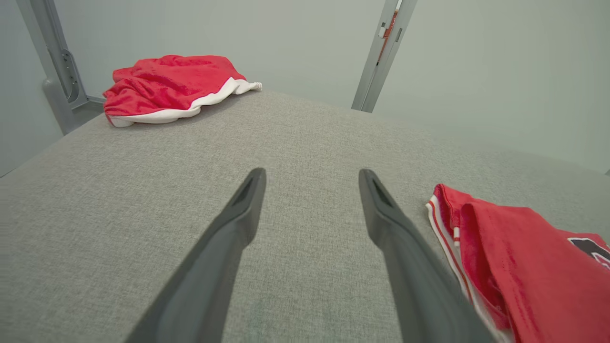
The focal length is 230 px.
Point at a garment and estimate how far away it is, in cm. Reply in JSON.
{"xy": [159, 93], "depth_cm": 30.8}
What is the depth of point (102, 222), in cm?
18.0
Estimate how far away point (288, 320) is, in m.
0.154
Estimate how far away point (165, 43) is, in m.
0.703
